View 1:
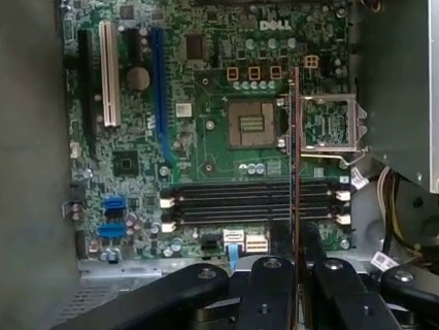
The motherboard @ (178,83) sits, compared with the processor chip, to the left in the photo.
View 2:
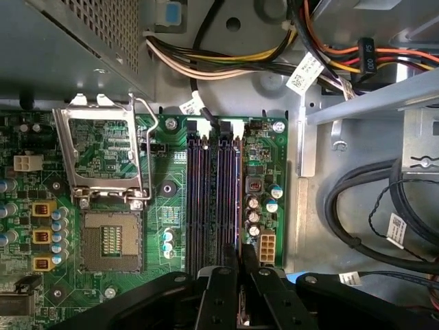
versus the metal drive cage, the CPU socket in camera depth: farther
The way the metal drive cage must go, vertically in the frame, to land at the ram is down.
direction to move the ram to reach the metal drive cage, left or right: right
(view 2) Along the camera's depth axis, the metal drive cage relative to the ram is closer.
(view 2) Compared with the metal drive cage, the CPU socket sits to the left in the photo.
